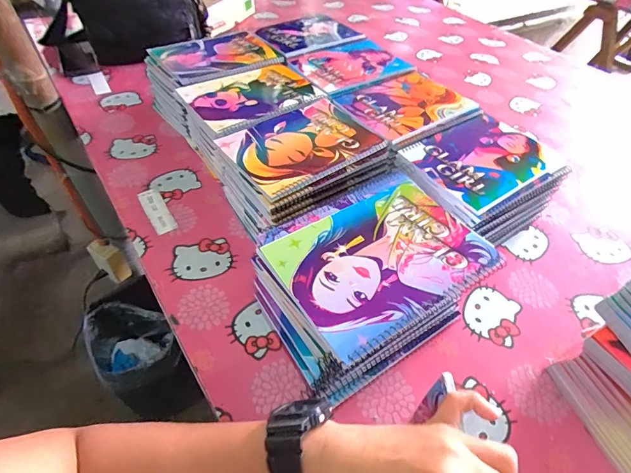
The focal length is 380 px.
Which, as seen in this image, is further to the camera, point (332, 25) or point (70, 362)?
point (70, 362)

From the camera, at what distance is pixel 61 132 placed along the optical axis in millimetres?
856

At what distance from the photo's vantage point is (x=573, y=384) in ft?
1.311

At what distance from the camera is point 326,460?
23.6 cm

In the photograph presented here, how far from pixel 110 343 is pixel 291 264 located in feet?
3.178

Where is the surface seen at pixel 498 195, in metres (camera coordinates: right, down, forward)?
(0.236, -0.053, 0.471)

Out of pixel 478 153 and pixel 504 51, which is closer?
pixel 478 153

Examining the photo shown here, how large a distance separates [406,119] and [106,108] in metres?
0.628

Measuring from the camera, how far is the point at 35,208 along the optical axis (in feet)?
5.342

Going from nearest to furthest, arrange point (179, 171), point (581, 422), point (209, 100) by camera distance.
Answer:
1. point (581, 422)
2. point (209, 100)
3. point (179, 171)

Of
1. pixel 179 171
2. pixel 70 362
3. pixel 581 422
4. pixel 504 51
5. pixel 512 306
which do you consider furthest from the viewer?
pixel 70 362

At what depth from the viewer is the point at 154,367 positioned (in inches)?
39.34

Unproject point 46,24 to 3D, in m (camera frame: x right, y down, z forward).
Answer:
(-0.737, -0.588, 1.127)

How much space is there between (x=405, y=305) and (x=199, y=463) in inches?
7.70

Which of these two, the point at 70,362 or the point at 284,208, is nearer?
the point at 284,208

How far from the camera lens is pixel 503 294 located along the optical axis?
0.505 meters

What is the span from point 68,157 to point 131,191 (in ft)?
1.179

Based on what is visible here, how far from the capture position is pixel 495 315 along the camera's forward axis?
1.588 feet

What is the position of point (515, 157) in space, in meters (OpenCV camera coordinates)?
(0.284, -0.113, 0.519)

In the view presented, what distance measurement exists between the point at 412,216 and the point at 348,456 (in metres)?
0.253

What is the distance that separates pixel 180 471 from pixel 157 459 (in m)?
0.019

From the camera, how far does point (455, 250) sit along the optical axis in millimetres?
378

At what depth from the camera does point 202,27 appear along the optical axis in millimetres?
1030
